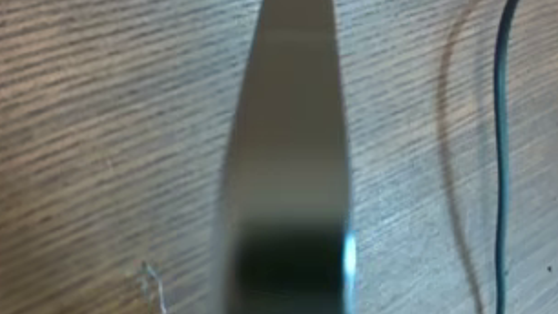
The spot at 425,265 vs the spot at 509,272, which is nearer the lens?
The spot at 425,265.
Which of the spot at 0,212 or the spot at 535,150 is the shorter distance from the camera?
The spot at 0,212.
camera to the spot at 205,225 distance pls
Approximately 16.4 cm.
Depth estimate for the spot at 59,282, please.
Approximately 14.2 cm.
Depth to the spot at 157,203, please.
Approximately 15.4 cm.
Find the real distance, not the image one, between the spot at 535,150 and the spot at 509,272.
Approximately 6.1 cm.
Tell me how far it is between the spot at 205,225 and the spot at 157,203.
Approximately 1.7 cm.
